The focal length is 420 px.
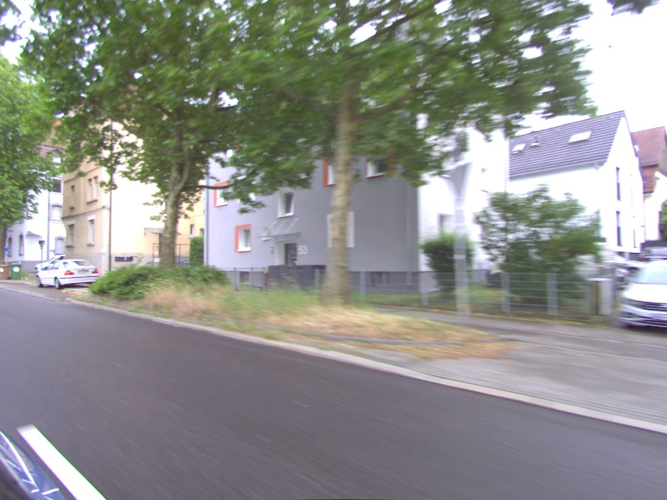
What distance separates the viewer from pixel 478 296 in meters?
14.3

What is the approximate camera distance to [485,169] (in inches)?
841

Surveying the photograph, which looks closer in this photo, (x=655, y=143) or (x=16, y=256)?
(x=655, y=143)

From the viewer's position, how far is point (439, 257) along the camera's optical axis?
13536mm

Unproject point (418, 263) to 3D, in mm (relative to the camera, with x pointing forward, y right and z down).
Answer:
(16078, 3299, 527)

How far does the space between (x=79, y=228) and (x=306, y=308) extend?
33.7 meters

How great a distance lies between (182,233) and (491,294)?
92.0 ft

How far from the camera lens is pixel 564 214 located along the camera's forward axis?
10.4 meters

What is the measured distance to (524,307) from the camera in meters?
11.5

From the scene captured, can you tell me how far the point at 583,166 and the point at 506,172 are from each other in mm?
5687

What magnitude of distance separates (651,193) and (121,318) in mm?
38220

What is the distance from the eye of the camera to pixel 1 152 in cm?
3087

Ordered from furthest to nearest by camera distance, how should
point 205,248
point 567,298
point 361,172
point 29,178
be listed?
point 29,178, point 205,248, point 361,172, point 567,298

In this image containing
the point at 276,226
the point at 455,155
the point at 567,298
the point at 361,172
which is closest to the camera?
the point at 455,155

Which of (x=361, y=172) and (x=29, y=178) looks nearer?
(x=361, y=172)

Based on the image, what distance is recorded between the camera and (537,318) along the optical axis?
10465 millimetres

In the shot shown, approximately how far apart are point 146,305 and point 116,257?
924 inches

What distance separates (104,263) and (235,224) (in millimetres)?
13211

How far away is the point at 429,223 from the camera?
54.4 feet

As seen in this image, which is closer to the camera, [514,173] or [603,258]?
[603,258]

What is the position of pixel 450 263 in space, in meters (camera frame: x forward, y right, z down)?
(13.46, 3.81, 0.41)

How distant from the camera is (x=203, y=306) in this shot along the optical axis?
9186 millimetres

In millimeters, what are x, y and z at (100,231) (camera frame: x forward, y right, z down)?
(31395, -17225, -1369)
